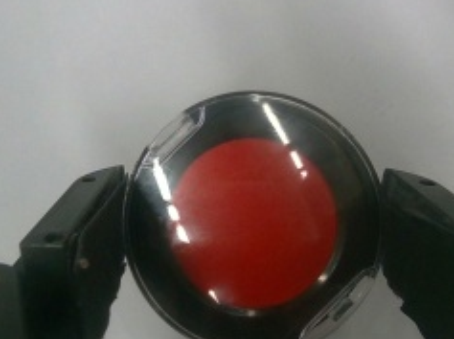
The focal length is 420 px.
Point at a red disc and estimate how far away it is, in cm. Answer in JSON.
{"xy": [253, 211], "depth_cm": 8.2}
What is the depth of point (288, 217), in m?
0.082
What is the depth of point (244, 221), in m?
0.082
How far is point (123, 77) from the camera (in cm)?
14.2
